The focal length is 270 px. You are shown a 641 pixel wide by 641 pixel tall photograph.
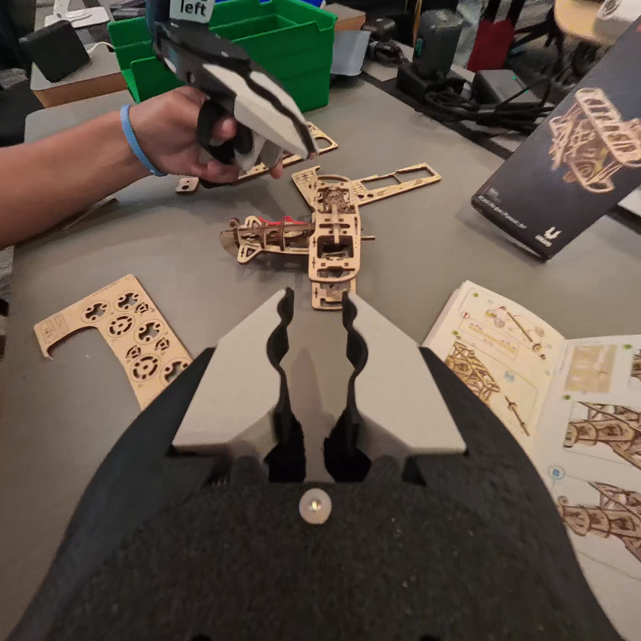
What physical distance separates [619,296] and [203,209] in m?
0.427

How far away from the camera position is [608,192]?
217mm

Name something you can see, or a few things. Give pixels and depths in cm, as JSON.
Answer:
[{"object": "bench", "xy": [416, 277], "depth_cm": 25.7}]

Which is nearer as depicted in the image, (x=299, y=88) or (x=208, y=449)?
(x=208, y=449)

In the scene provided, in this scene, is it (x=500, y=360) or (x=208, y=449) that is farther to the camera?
(x=500, y=360)

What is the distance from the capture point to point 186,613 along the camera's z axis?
0.038 meters

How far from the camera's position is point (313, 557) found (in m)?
0.043

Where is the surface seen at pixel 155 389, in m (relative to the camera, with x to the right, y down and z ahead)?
(-0.127, 0.053, 0.206)

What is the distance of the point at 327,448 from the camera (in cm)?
18.3

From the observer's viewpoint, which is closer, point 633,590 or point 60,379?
point 633,590

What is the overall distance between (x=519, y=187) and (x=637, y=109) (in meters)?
0.081

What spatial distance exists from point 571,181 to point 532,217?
0.035m

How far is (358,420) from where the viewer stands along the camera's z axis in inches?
2.75

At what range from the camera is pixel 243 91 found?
20.6cm

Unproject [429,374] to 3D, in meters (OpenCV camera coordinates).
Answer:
(0.034, 0.017, 0.083)

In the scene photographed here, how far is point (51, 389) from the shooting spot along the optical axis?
0.214 meters

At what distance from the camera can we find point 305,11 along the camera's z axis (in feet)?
1.365

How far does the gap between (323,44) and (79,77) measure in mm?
500
